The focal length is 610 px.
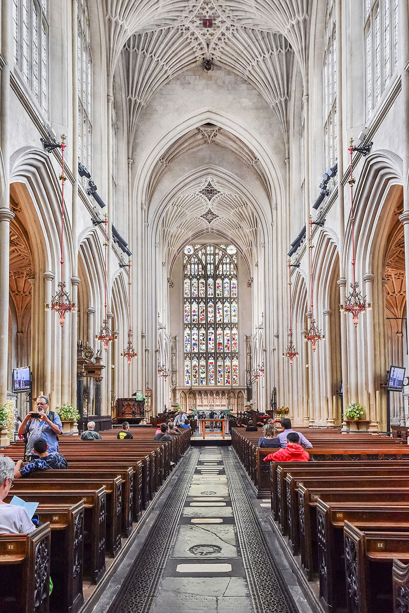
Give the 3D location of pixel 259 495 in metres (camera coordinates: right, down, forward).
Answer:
(0.84, 2.84, 9.13)

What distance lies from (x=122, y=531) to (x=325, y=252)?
15051mm

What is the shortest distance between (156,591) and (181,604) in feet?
1.16

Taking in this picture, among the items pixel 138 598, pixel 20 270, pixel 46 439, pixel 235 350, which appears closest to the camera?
pixel 138 598

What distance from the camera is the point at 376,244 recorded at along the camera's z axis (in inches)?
583

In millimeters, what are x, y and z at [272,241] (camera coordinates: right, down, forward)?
(3639, -3475, 32344)

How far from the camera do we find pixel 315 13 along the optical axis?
67.9 feet

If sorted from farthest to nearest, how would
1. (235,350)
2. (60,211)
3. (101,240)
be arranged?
(235,350)
(101,240)
(60,211)

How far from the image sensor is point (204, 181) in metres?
37.2

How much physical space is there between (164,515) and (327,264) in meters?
13.5

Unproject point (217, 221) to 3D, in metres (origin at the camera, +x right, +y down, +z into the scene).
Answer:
(1.00, -6.52, 46.44)

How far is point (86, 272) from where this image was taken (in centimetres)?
1967

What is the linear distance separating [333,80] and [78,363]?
1205 cm

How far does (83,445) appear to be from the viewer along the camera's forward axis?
9969 millimetres

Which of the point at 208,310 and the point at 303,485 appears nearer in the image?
the point at 303,485

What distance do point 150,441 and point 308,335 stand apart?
733 centimetres

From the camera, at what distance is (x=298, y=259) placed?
24.6 metres

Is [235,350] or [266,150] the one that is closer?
[266,150]

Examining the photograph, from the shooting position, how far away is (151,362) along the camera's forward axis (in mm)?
33125

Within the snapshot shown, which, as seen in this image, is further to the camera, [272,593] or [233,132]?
[233,132]

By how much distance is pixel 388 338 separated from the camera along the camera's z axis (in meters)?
28.9

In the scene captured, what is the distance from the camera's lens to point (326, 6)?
20297 millimetres

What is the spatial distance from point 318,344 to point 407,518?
17.5m
